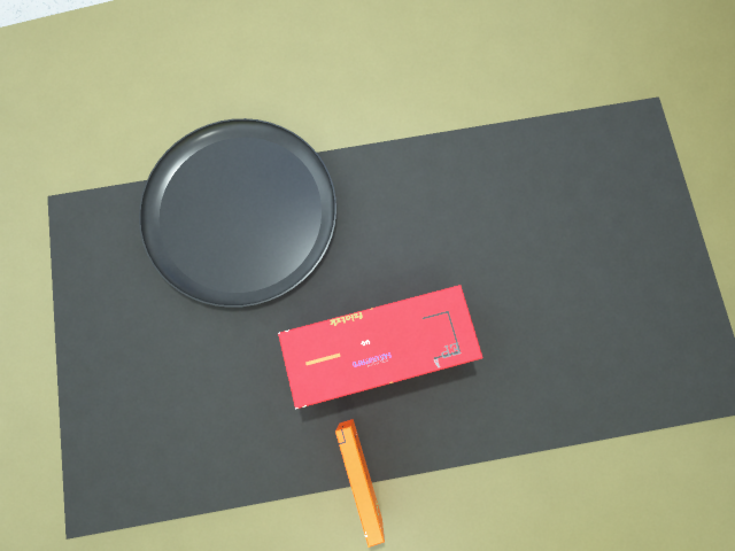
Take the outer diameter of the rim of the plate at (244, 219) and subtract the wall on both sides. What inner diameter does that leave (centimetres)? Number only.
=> 15.6
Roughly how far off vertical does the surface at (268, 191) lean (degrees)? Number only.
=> 90
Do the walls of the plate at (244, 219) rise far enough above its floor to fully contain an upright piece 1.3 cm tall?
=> No.
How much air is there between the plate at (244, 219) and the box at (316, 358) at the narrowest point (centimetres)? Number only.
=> 3.1
